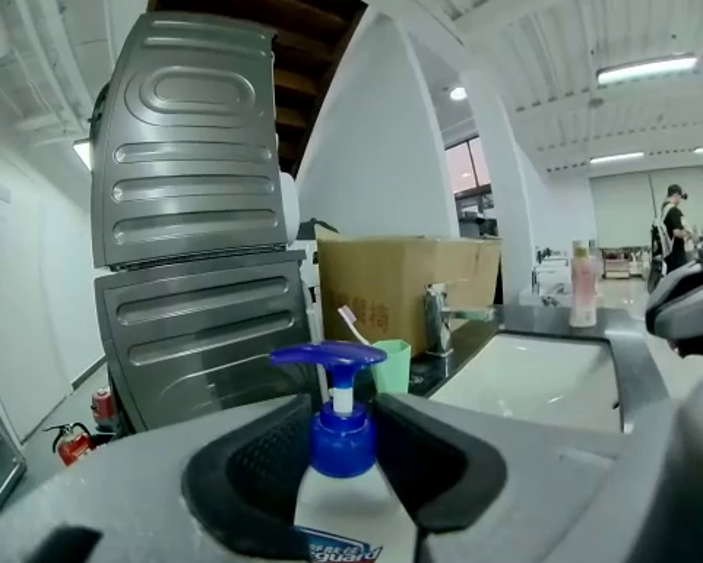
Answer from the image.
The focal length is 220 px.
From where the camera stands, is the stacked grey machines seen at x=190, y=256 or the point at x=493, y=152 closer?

the stacked grey machines seen at x=190, y=256

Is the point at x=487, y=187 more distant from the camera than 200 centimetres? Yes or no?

yes

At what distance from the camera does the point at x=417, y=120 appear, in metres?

1.048 metres

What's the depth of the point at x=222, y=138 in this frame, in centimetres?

45.9 centimetres

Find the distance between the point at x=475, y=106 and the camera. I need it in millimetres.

1447 millimetres

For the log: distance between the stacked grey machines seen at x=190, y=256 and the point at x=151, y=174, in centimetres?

21.5 centimetres

